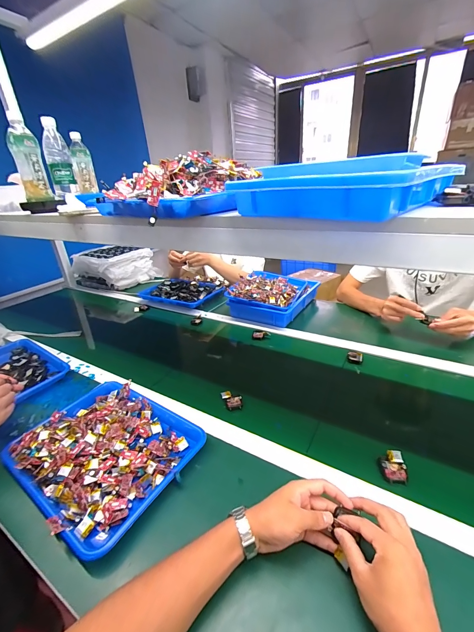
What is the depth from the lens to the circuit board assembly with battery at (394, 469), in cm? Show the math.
Opposite edges: (392, 450), (392, 483)
Real span parallel to the image plane ≈ 5.7 cm
Span in the image = 483 - 450 = 33 px
Focal length ≈ 280 px
Depth = focal length × real span / span in the image = 280 × 5.7 / 33 = 48.4 cm
